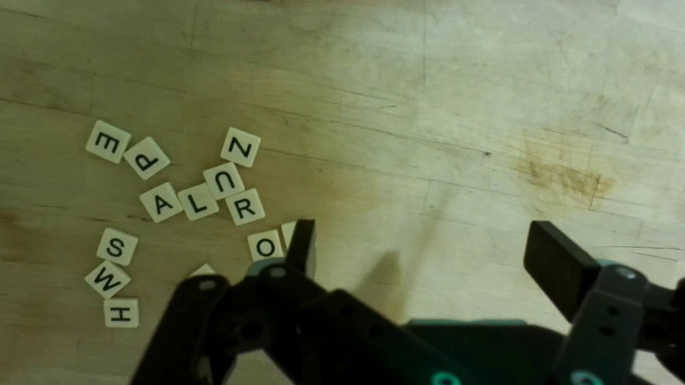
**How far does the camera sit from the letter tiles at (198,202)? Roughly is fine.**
23 cm

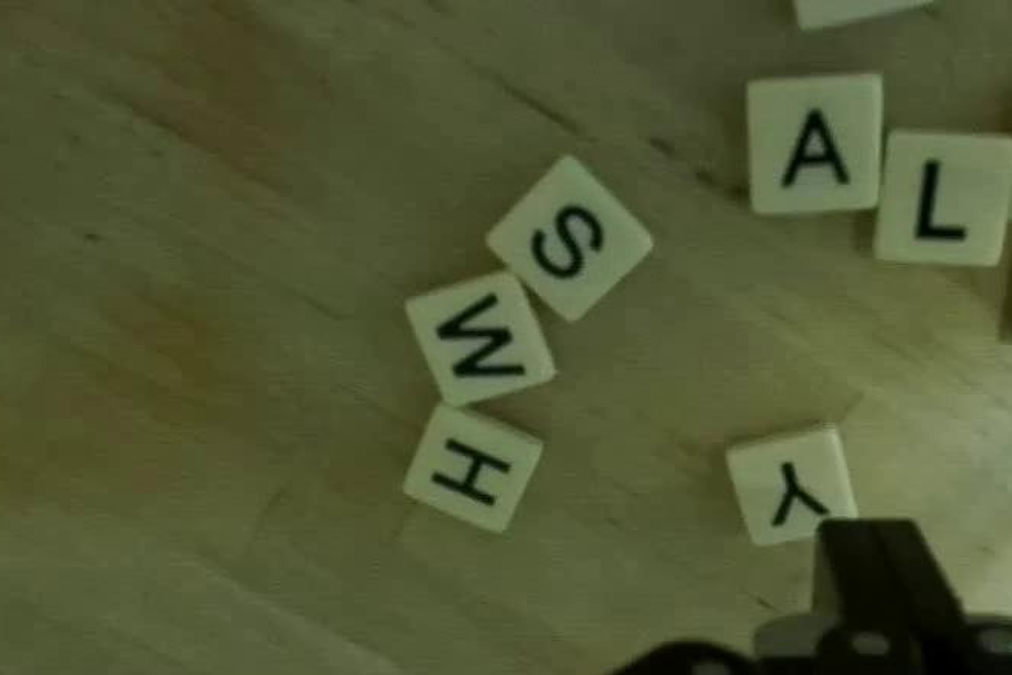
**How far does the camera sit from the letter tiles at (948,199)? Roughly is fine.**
16 cm

